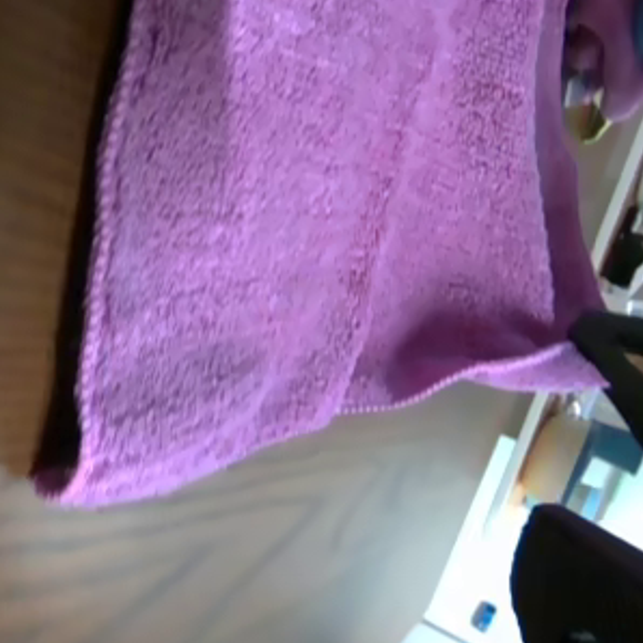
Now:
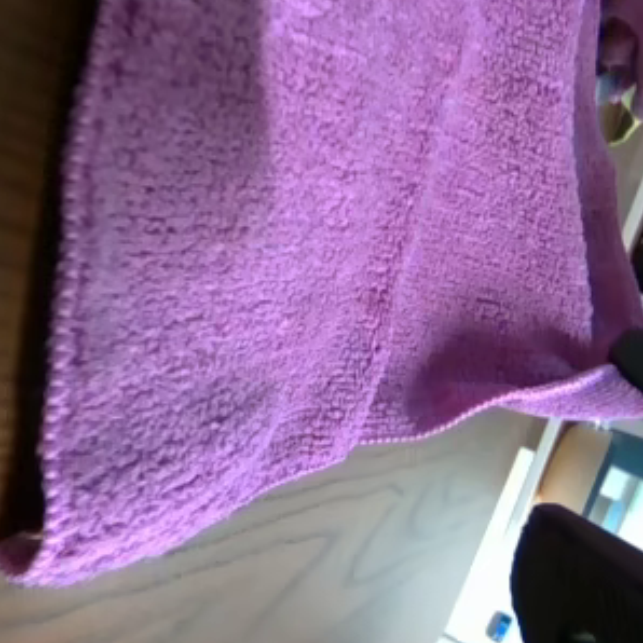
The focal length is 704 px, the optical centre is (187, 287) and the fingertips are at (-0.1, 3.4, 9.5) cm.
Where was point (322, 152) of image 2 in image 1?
[307, 149]
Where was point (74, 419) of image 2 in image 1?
[103, 366]
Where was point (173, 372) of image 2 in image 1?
[180, 335]
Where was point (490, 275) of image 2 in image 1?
[461, 261]
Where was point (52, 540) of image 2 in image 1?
[86, 463]
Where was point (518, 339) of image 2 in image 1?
[486, 319]
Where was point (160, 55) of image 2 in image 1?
[174, 70]
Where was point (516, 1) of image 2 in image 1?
[483, 14]
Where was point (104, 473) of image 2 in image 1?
[126, 413]
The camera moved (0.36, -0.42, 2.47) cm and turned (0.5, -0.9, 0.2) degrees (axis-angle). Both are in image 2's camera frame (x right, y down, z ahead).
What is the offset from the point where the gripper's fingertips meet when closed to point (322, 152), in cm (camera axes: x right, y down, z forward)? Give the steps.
Same point in image 1: (307, 149)
Lens distortion: small
Without the rotation = (307, 149) rotated by (-0.5, 0.9, -0.2) degrees = (318, 155)
Disparity in x = 318 - 322 = -4 px, too small to triangulate
Estimated depth ≈ 16.2 cm
Right of the camera = (x - centre x) · depth / focal length = (322 - 187) · 16.2 / 704 = 3.1 cm
Down from the camera = (y - centre y) · depth / focal length = (152 - 287) · 16.2 / 704 = -3.1 cm
From the fingertips = (right, down, depth) - fingertips = (3.1, -3.1, 16.2) - (-0.1, 3.4, 9.5) = (3.2, -6.5, 6.7) cm
Would the fingertips close on that exact spot? no
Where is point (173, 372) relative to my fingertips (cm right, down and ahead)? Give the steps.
Same point in image 1: (180, 335)
Lens distortion: small
Without the rotation = (180, 335) rotated by (-0.5, 0.9, -0.2) degrees = (191, 341)
Disparity in y = 341 - 372 = -31 px
Pixels from centre = 341 - 287 = 54 px
Depth = (focal length · move down - pixels from centre · move ahead) / disparity = (704 · (-0.42) - 54 · 2.47) / (-31) = (-295.68 - 133.38) / (-31) = -429.06 / (-31) = 13.8 cm
Right of the camera = (x - centre x) · depth / focal length = (173 - 187) · 13.8 / 704 = -0.3 cm
Down from the camera = (y - centre y) · depth / focal length = (372 - 287) · 13.8 / 704 = 1.7 cm
From the fingertips = (right, down, depth) - fingertips = (-0.3, 1.7, 13.8) - (-0.1, 3.4, 9.5) = (-0.2, -1.7, 4.3) cm
Would the fingertips close on that exact spot? no
